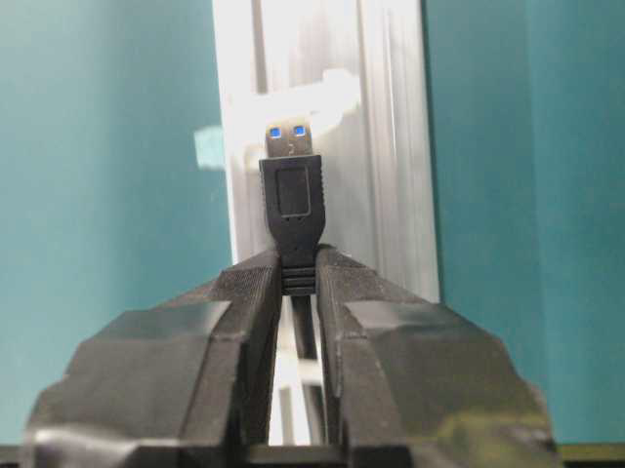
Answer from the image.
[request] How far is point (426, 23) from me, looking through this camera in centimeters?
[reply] 21.2 centimeters
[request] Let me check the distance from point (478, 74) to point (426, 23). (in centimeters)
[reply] 2.5 centimeters
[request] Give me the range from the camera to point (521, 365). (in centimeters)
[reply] 22.0 centimeters
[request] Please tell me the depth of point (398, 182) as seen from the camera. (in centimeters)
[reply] 19.0 centimeters
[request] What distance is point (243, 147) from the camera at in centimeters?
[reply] 19.2 centimeters
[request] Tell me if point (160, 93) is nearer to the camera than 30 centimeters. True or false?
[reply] true
